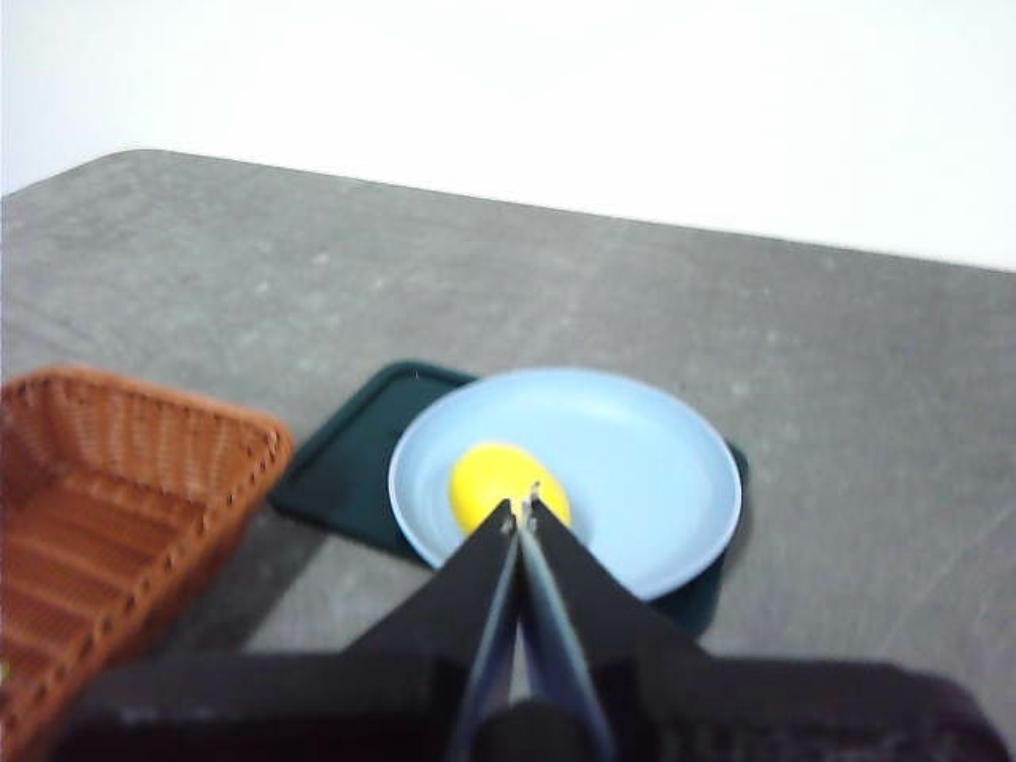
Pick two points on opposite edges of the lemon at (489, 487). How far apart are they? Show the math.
True span: about 5.8 cm
Opposite edges: (448, 491), (557, 481)
Span in the image = sqrt((557 - 448)^2 + (491 - 481)^2) = 109 px
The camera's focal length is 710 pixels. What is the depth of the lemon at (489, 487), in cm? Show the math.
Distance = focal length * true span / span in the image = 710 * 5.8 / 109 = 37.8 cm
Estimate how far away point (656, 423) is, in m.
0.464
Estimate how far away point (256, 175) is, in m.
0.890
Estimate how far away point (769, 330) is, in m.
0.592
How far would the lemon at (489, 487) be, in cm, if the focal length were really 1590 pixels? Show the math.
Distance = focal length * true span / span in the image = 1590 * 5.8 / 109 = 84.6 cm
